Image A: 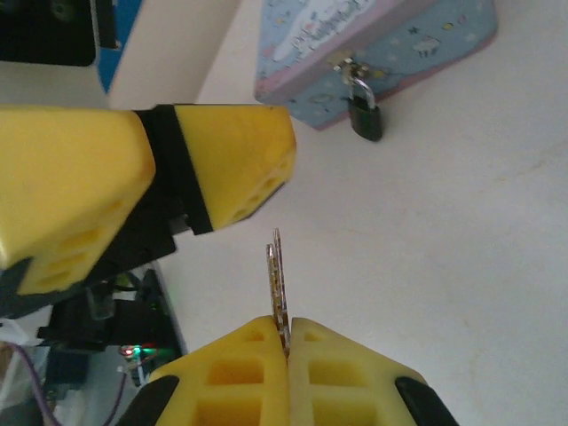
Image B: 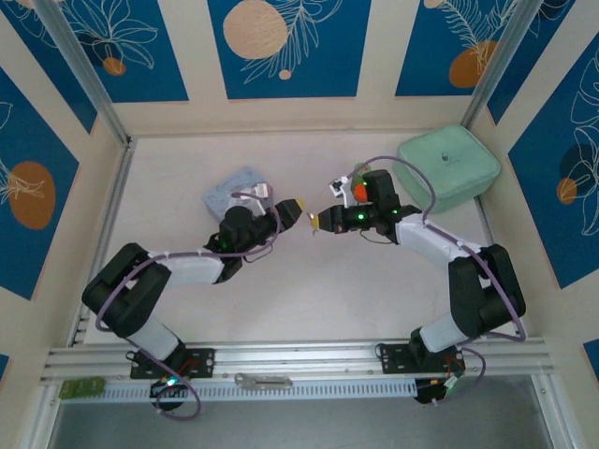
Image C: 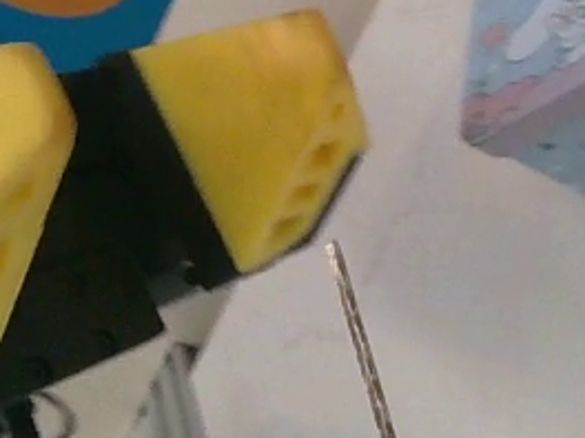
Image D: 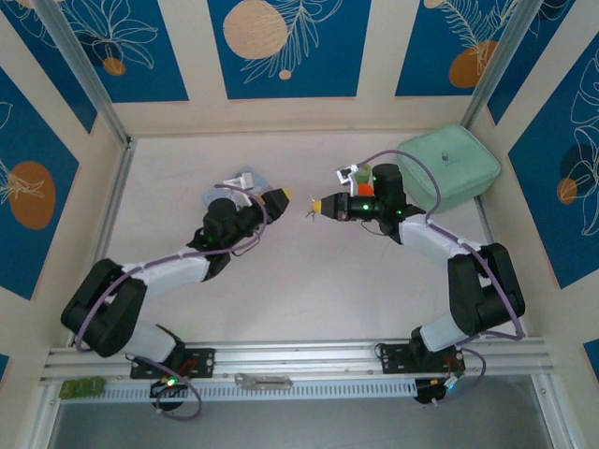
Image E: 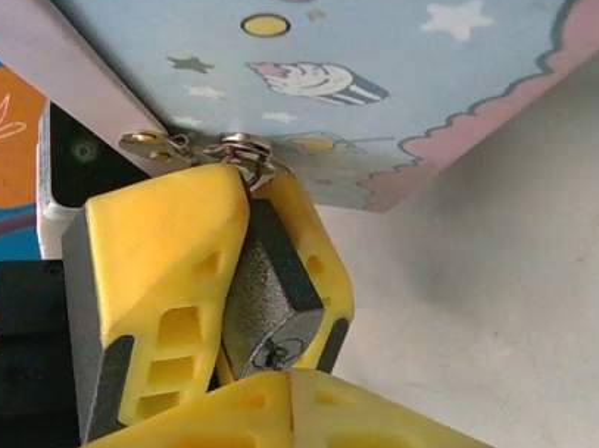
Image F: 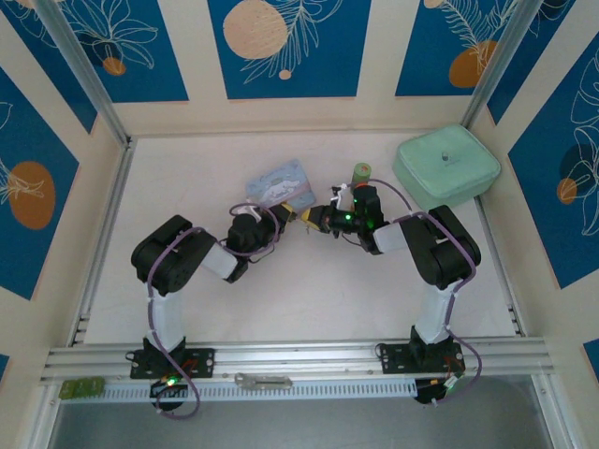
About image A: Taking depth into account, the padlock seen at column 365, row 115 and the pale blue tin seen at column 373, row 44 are 5.2 cm apart.
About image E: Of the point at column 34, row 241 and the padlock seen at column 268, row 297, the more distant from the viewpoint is the point at column 34, row 241.
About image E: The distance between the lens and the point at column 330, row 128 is 10.5 cm.
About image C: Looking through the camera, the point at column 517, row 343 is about 38.0 cm away.
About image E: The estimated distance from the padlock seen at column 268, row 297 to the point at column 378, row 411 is 3.7 cm.
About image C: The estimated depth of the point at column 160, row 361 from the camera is 83.2 cm.
